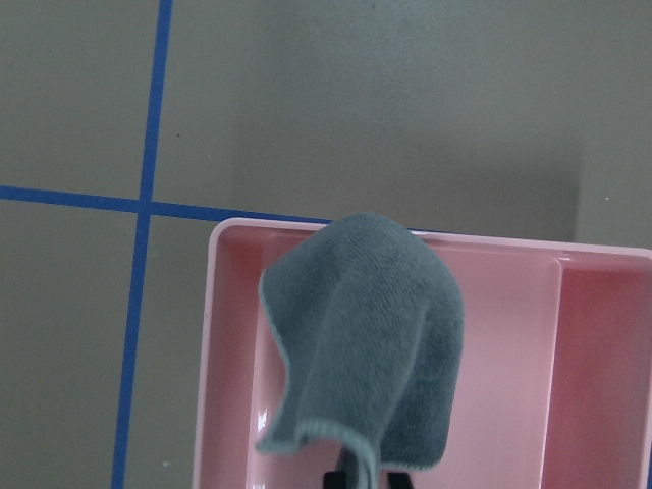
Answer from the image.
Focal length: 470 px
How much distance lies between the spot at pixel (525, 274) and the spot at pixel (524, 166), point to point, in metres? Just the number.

0.080

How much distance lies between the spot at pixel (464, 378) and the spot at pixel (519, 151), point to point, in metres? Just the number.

0.175

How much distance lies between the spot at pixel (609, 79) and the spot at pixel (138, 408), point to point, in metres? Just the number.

0.437

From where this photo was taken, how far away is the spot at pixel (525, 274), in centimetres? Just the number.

35.0

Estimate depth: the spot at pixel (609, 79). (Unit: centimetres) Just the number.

34.5

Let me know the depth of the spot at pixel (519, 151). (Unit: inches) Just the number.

13.8

